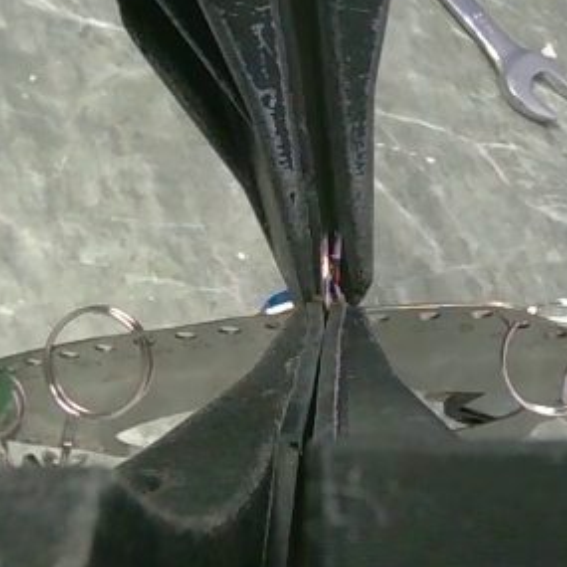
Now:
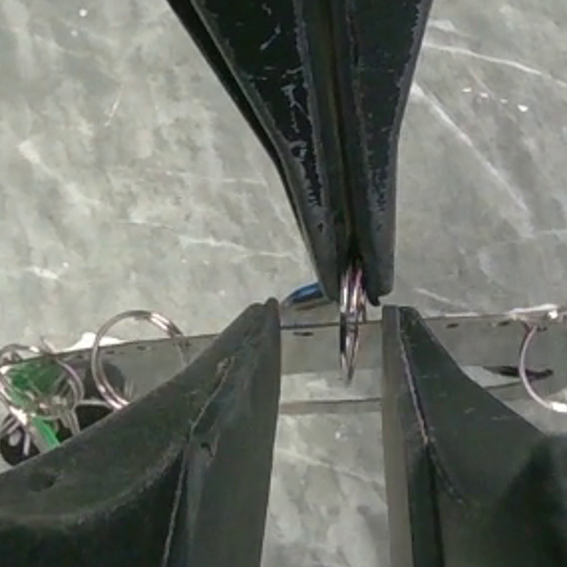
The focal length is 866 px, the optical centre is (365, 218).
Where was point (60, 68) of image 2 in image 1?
[12, 126]
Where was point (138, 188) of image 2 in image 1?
[86, 232]
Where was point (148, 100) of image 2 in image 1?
[94, 155]
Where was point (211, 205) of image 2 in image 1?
[154, 247]
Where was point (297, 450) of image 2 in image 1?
hidden
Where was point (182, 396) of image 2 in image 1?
on the gripper
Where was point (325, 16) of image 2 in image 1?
moved
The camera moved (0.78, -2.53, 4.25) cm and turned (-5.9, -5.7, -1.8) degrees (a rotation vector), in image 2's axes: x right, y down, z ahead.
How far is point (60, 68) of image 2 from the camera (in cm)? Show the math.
In image 1: (12, 126)
Lens distortion: small
Without the rotation = (12, 126) rotated by (5.9, 5.7, 1.8) degrees = (108, 30)
Shift in x = 108 - 60 = 48 px
Pixels from centre = 108 - 365 = -257 px
Depth = (focal length · move right - pixels from centre · move ahead) / shift = (866 · 0.78 - (-257) · 4.25) / 48 = (675.48 - (-1092.25)) / 48 = 1767.73 / 48 = 36.8 cm
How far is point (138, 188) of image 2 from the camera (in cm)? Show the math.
In image 1: (86, 232)
Lens distortion: small
Without the rotation = (86, 232) rotated by (5.9, 5.7, 1.8) degrees = (179, 136)
Shift in y = 136 - 188 = -52 px
Pixels from centre = 136 - 218 = -82 px
Depth = (focal length · move down - pixels from centre · move ahead) / shift = (866 · (-2.53) - (-82) · 4.25) / (-52) = (-2190.98 - (-348.5)) / (-52) = -1842.48 / (-52) = 35.4 cm
